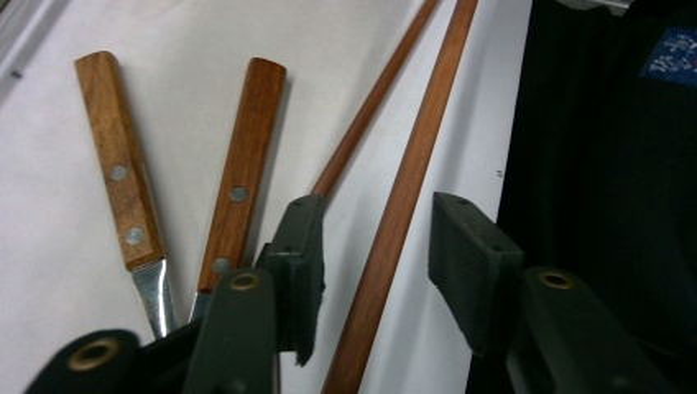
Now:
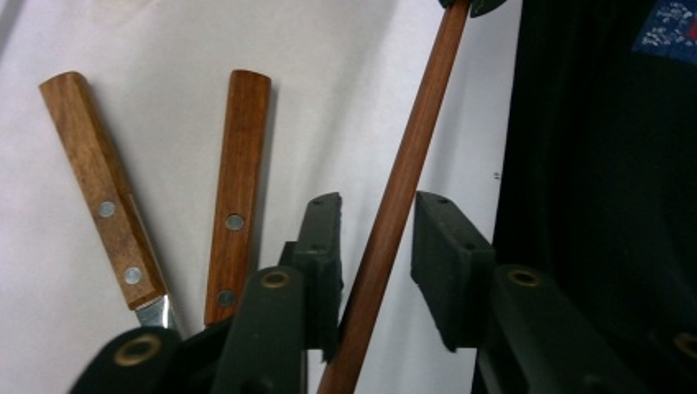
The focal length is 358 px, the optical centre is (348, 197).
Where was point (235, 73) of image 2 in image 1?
[254, 59]
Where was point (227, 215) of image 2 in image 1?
[231, 187]
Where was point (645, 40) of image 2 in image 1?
[652, 66]
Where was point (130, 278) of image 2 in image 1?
[131, 238]
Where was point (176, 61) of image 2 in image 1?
[201, 51]
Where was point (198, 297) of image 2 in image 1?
[193, 268]
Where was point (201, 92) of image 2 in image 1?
[220, 79]
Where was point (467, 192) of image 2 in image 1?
[469, 187]
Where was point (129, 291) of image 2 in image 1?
[128, 250]
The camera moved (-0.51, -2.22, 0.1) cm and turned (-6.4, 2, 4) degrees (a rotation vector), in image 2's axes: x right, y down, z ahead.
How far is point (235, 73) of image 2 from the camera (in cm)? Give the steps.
In image 1: (254, 59)
Lens distortion: small
Without the rotation = (254, 59) rotated by (6.4, -2, -4) degrees = (224, 17)
Disparity in y = 17 - 73 = -56 px
Pixels from centre = 17 - 197 = -180 px
Depth = (focal length * move down - pixels from centre * move ahead) / disparity = (358 * (-2.22) - (-180) * 0.1) / (-56) = (-794.76 - (-18)) / (-56) = -776.76 / (-56) = 13.9 cm
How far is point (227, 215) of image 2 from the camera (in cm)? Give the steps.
In image 1: (231, 187)
Lens distortion: small
Without the rotation = (231, 187) rotated by (6.4, -2, -4) degrees = (214, 155)
Disparity in y = 155 - 215 = -60 px
Pixels from centre = 155 - 197 = -42 px
Depth = (focal length * move down - pixels from centre * move ahead) / disparity = (358 * (-2.22) - (-42) * 0.1) / (-60) = (-794.76 - (-4.2)) / (-60) = -790.56 / (-60) = 13.2 cm
